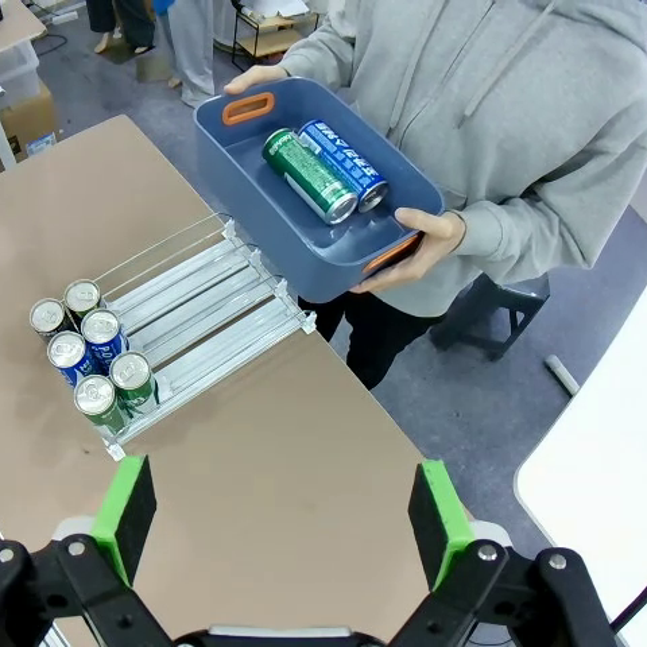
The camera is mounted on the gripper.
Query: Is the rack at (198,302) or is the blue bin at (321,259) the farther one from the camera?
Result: The rack
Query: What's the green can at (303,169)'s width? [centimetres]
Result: 5 cm
